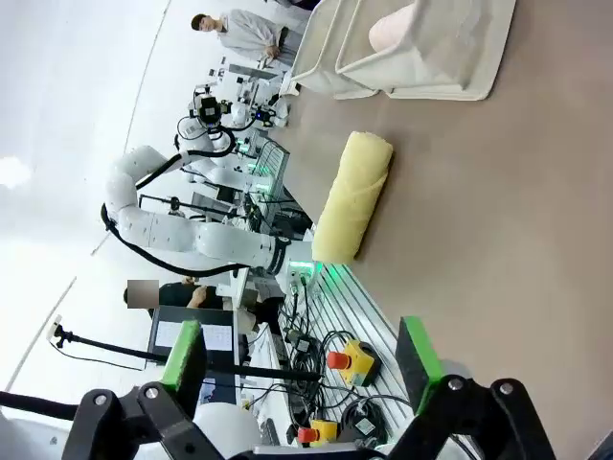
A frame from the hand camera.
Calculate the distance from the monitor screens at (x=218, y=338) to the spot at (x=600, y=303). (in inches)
52.4
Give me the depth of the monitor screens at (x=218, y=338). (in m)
1.337
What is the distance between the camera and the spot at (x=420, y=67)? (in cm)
35.6
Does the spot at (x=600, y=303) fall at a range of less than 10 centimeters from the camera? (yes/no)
No
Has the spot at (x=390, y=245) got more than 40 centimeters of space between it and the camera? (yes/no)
Yes
